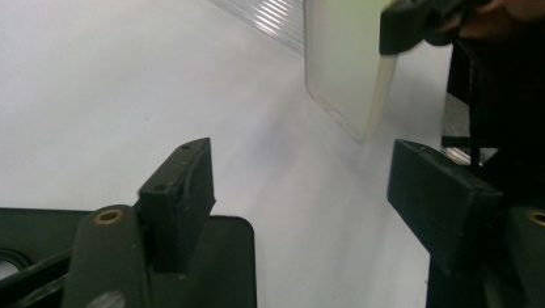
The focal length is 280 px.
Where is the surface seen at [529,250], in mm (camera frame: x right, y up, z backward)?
(51, -19, -56)

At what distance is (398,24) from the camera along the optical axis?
0.107m

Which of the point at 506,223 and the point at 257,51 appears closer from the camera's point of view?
the point at 506,223

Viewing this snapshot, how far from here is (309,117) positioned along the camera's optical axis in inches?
10.34

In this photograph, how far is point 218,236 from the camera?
0.574ft

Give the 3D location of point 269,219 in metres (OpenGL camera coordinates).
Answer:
(-0.002, -0.046, -0.201)

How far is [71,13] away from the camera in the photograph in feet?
0.781

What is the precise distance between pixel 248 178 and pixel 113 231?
0.150m

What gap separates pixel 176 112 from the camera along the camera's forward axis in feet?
0.729

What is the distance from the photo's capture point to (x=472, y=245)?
73 mm

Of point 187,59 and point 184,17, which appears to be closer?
point 187,59

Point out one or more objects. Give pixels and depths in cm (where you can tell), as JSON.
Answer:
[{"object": "dark phone", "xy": [211, 266], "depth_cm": 16.6}, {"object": "case", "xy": [342, 64]}]

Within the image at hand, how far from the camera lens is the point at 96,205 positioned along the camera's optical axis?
0.172 meters

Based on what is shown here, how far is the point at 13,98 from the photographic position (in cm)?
18.8

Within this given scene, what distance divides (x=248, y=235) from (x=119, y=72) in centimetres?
16.3

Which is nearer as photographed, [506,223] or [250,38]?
[506,223]

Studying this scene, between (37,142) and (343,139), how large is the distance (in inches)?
9.13

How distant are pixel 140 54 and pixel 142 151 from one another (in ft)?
0.313
